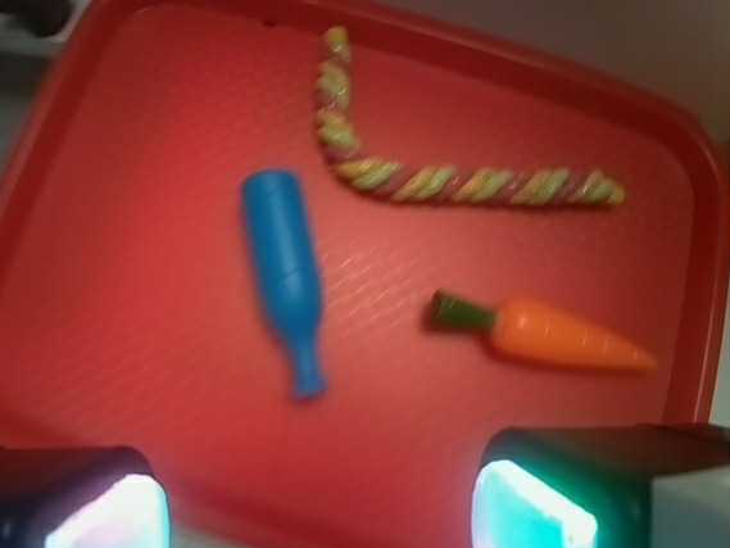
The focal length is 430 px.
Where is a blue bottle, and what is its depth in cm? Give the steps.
Location: (281, 265)
Edges: (265, 171), (312, 395)
Span in the image = sqrt((312 - 265)^2 + (395 - 171)^2) = 229 px
Physical span: about 10.9 cm
Depth = focal length * physical span / span in the image = 430 * 10.9 / 229 = 20.5 cm
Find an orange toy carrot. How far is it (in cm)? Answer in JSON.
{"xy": [561, 334], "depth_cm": 20.8}
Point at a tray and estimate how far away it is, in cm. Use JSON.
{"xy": [112, 257], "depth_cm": 23.6}
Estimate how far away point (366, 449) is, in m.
0.22
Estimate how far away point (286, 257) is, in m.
0.20
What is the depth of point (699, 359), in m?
0.21
